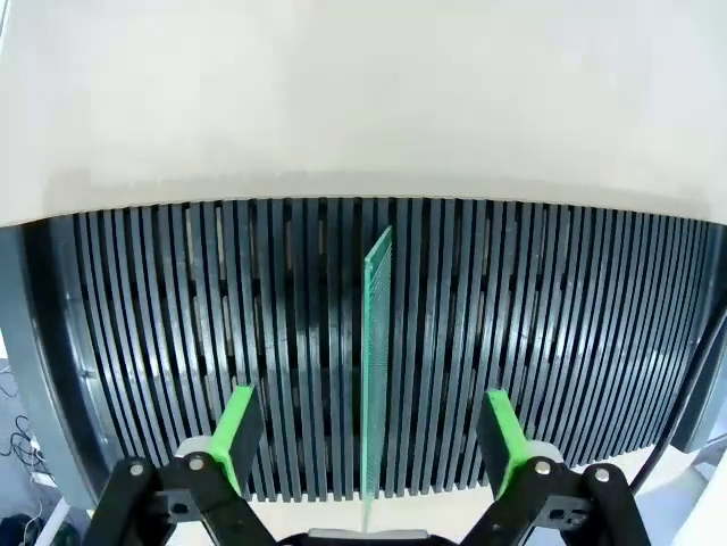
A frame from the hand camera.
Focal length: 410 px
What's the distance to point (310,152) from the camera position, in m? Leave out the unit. 0.192
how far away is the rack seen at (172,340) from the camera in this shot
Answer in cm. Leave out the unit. 19.2
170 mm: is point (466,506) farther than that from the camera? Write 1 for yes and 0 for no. 1
